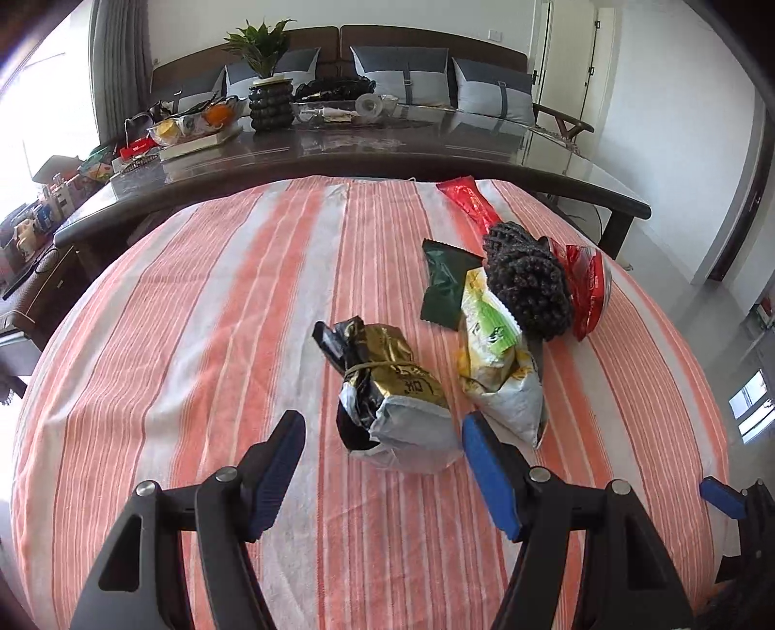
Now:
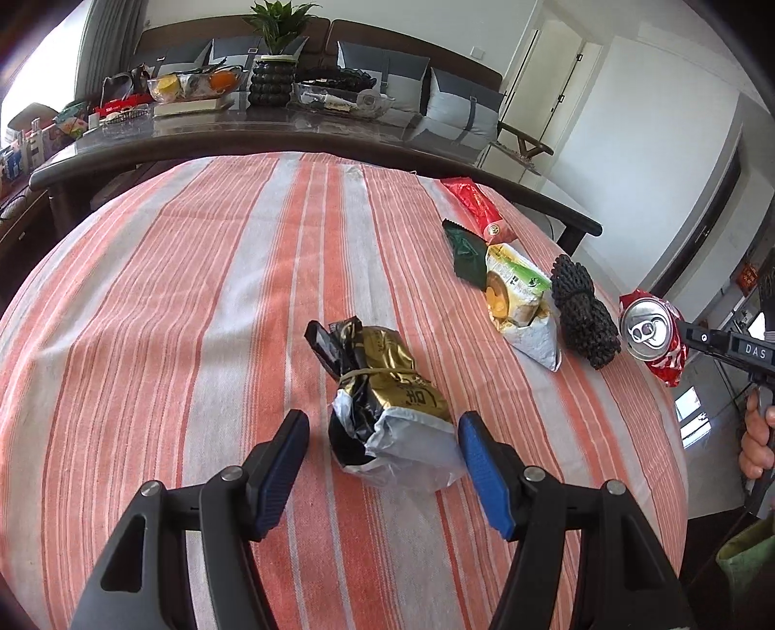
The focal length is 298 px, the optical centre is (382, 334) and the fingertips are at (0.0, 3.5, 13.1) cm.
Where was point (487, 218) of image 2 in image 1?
[485, 225]
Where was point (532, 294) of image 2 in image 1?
[492, 353]
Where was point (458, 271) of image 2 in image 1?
[426, 310]
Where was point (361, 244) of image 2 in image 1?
[313, 293]
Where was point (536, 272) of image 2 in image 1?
[503, 315]
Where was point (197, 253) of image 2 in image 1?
[160, 323]
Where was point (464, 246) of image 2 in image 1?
[443, 272]
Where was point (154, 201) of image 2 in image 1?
[137, 267]
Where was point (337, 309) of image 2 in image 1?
[262, 381]
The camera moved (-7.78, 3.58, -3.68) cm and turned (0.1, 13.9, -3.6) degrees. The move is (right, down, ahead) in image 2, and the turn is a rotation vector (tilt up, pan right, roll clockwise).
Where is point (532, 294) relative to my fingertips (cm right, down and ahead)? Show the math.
Same point in image 1: (492, 353)
Lens distortion: too large to triangulate
Depth ≈ 16.8 cm
Right of the camera ≈ 9.4 cm
Down from the camera ≈ -2.5 cm
From the fingertips = (right, down, depth) - fingertips = (9.4, -2.5, 16.8) - (0.0, 3.5, 13.1) = (9.4, -6.0, 3.7) cm
Between the fingers? no
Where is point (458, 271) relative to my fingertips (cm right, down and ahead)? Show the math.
Same point in image 1: (426, 310)
Lens distortion: small
With the camera's turn undone = (426, 310) rotated by (-0.1, -13.9, 3.6) degrees = (355, 311)
Shift in x = 355 - 458 = -103 px
Pixels from centre = 355 - 382 = -27 px
Depth = (focal length * move right - pixels from centre * move ahead) / shift = (298 * (-7.78) - (-27) * (-3.68)) / (-103) = (-2318.44 - 99.36) / (-103) = -2417.8 / (-103) = 23.5 cm
Right of the camera ≈ 6.3 cm
Down from the camera ≈ -5.2 cm
From the fingertips = (right, down, depth) - fingertips = (6.3, -5.2, 23.5) - (0.0, 3.5, 13.1) = (6.3, -8.7, 10.4) cm
Between the fingers? no
